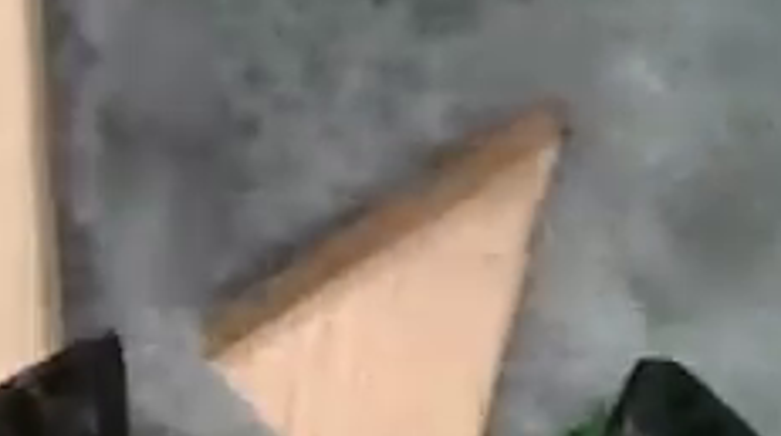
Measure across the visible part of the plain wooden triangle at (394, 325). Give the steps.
Actual span ≈ 2.2 cm
Opposite edges: (248, 288), (503, 354)
Span in the image = √((503 − 248)² + (354 − 288)²) = 263 px
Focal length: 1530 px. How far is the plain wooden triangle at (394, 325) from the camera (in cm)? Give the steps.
Distance = focal length × actual span / span in the image = 1530 × 2.2 / 263 = 12.8 cm
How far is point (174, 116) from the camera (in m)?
0.127
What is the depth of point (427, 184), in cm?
12.8
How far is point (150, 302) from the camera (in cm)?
13.6
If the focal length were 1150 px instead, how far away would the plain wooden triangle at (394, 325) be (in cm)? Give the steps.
Distance = focal length × actual span / span in the image = 1150 × 2.2 / 263 = 9.6 cm
